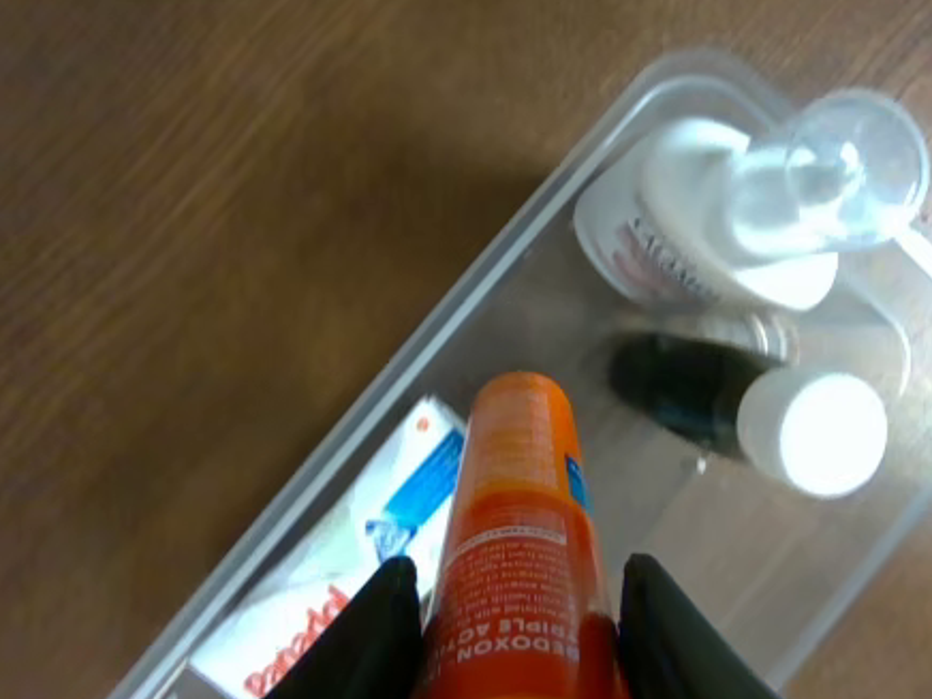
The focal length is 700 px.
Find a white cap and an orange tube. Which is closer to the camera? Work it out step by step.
White cap: pixel (813, 413), depth ~ 16.2 cm
Orange tube: pixel (518, 668), depth ~ 7.1 cm
Comparison: 7.1 < 16.2
Closer: orange tube
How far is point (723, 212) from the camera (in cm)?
15.8
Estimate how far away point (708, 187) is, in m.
0.16
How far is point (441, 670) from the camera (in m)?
0.08
